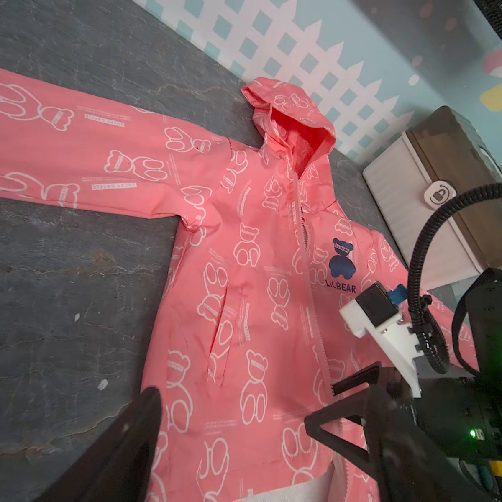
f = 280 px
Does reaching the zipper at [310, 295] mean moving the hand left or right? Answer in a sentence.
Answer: To reach the zipper at [310, 295], the hand has to go right.
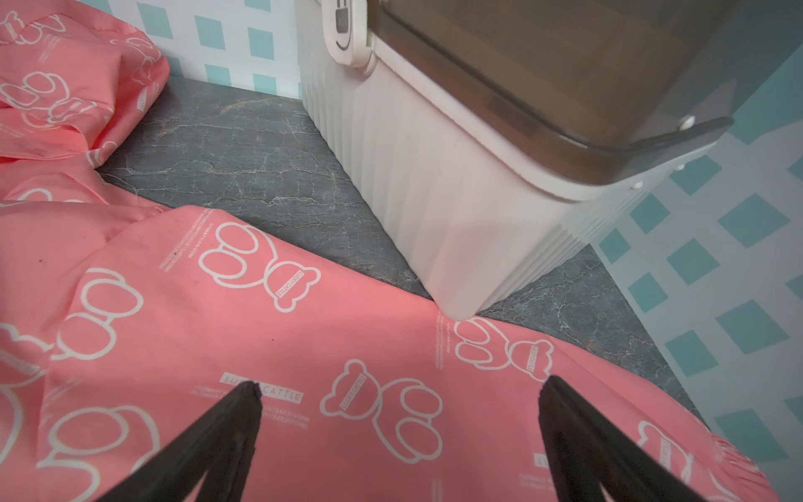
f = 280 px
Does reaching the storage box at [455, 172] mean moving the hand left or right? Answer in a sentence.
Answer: To reach the storage box at [455, 172], the hand has to go right.
